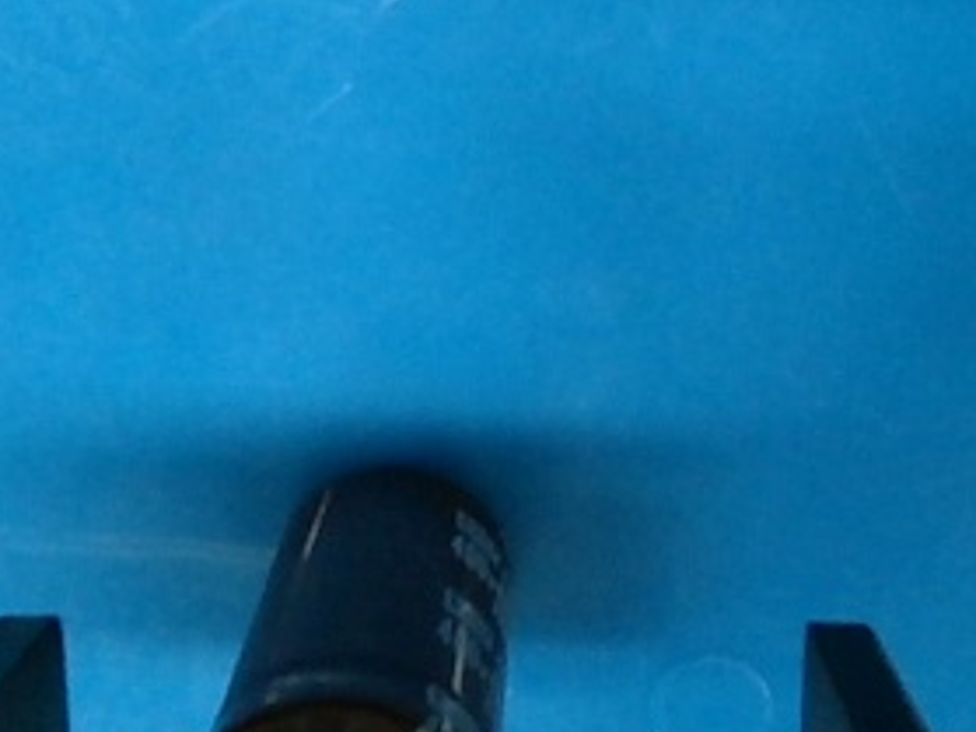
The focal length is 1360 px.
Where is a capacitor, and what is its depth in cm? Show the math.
Position in the image: (358, 712)
Opposite edges: (224, 700), (501, 709)
Size in the image = √((501 − 224)² + (709 − 700)²) = 277 px
Actual size ≈ 2.8 cm
Distance from the camera = focal length × actual size ÷ size in the image = 1360 × 2.8 ÷ 277 = 13.7 cm
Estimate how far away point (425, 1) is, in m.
0.149
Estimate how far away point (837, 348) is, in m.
0.161
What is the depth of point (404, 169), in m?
0.156
